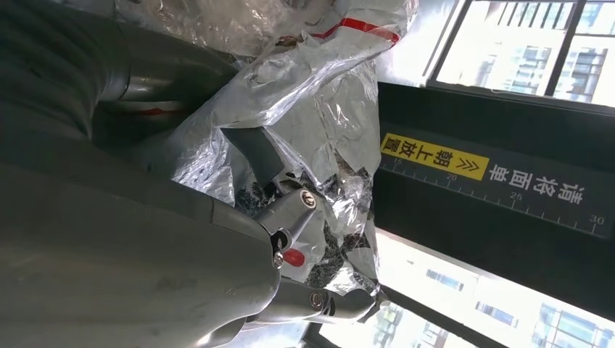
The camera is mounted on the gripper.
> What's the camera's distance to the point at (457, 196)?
9.9 in.
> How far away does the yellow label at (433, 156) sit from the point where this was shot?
10.7 in.
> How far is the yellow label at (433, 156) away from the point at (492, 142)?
1.9 in.
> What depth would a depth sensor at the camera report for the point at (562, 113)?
9.7 in.
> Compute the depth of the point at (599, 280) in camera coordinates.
7.8 in.
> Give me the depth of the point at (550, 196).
9.0 in.
